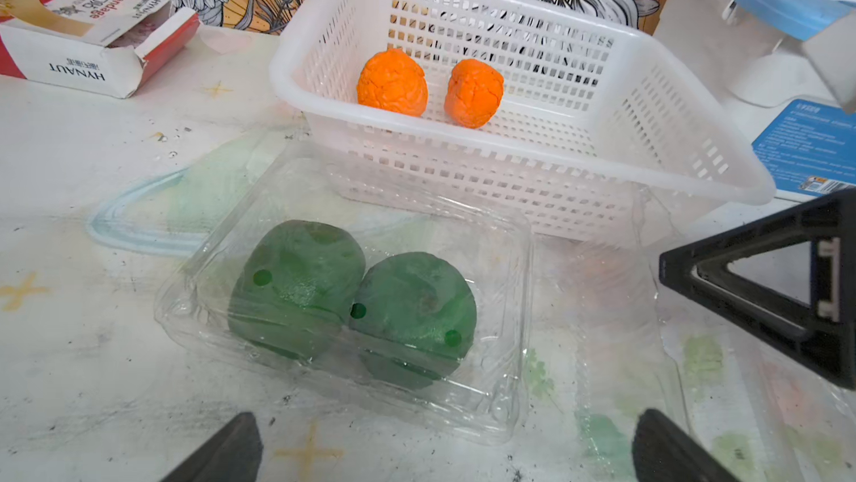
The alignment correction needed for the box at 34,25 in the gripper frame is 33.6 cm to the left and 8.0 cm up.
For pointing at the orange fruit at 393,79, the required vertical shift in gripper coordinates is up.
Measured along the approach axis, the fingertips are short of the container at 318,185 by 22.8 cm.
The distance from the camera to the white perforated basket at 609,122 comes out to 44.6 cm.
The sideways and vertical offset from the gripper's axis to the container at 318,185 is 10.9 cm to the left and 3.0 cm down.
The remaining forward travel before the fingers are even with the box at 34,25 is 27.7 cm.
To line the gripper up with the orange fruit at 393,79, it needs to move 5.2 cm to the left.
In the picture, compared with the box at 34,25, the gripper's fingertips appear lower.
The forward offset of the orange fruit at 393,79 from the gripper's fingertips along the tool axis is 29.6 cm.
